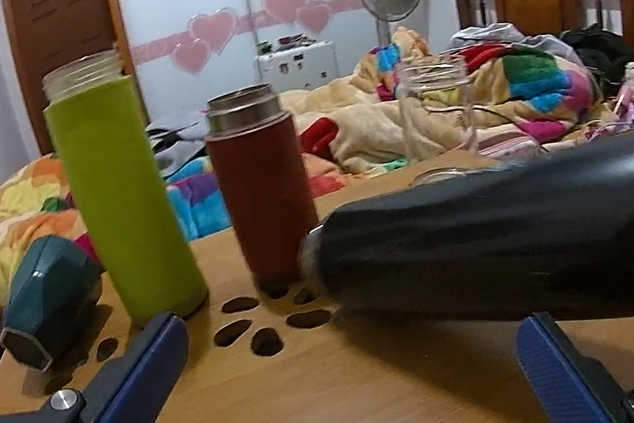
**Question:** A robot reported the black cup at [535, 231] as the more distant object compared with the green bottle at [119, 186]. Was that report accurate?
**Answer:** No.

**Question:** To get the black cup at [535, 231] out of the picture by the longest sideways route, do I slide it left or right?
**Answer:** Left.

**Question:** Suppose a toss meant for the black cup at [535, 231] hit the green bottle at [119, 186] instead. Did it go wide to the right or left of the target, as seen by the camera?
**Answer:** Left.

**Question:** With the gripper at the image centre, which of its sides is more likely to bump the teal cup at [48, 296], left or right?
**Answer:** Left.

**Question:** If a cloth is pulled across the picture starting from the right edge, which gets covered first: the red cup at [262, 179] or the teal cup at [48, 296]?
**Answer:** The red cup.

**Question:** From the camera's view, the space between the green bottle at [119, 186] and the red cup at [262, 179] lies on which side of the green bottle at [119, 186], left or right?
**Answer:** Right.

